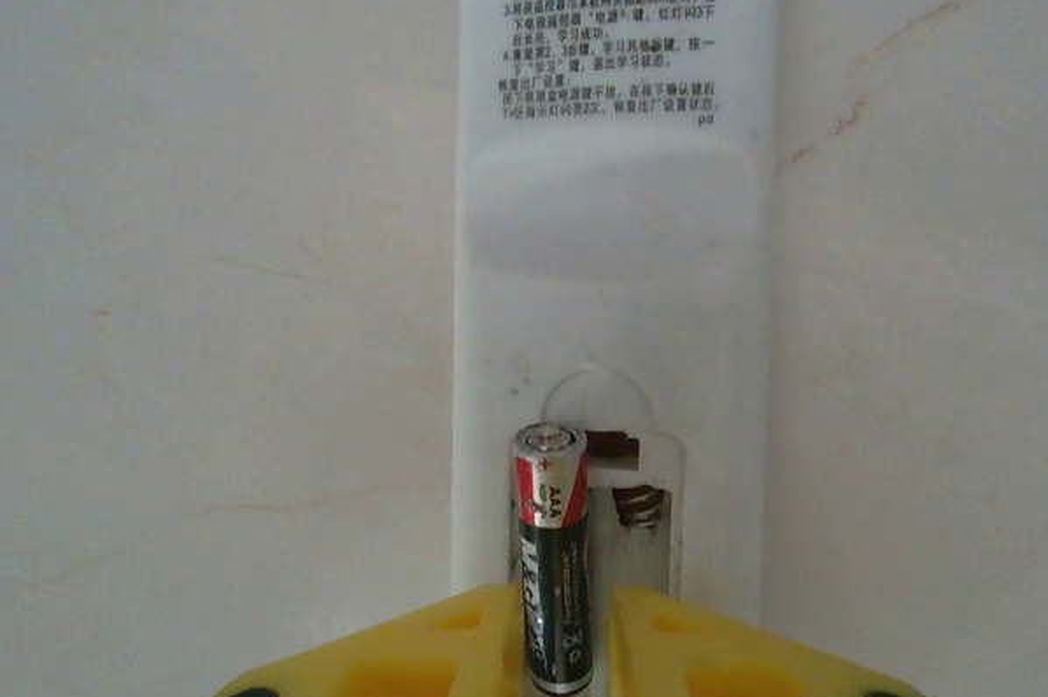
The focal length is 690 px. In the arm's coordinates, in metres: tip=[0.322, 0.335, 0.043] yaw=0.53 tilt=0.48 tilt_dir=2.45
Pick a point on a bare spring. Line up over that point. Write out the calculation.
Bare spring: pixel (644, 510)
Where the gripper would land: (569, 614)
Offset right in the picture ≈ 0.010 m
Offset up in the picture ≈ 0.013 m
Picture right, in the arm's axes = (cos(yaw), sin(yaw)) = (cos(0.53), sin(0.53)) = (0.863, 0.506)
Picture up, in the arm's axes = (-sin(yaw), cos(yaw)) = (-0.506, 0.863)
Move = offset right × picture right + offset up × picture up = 0.010 × (0.863, 0.506) + 0.013 × (-0.506, 0.863) = (0.002, 0.016) m
Goal = tip + move = (0.322, 0.335) + (0.002, 0.016) = (0.324, 0.351) m
Distance to move = √(0.002² + 0.016²) = 0.016 m
Already lined up (within 0.02 m)? 0.016 < 0.02, so yes
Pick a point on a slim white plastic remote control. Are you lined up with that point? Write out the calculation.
Slim white plastic remote control: pixel (614, 235)
Where the gripper would land: (569, 614)
Offset right in the picture ≈ 0.005 m
Offset up in the picture ≈ 0.053 m
Picture right, in the arm's axes = (cos(yaw), sin(yaw)) = (cos(0.53), sin(0.53)) = (0.863, 0.506)
Picture up, in the arm's axes = (-sin(yaw), cos(yaw)) = (-0.506, 0.863)
Move = offset right × picture right + offset up × picture up = 0.005 × (0.863, 0.506) + 0.053 × (-0.506, 0.863) = (-0.023, 0.048) m
Goal = tip + move = (0.322, 0.335) + (-0.023, 0.048) = (0.299, 0.383) m
Distance to move = √((-0.023)² + 0.048²) = 0.053 m
Lined up (within 0.02 m)? 0.053 ≥ 0.02, so no
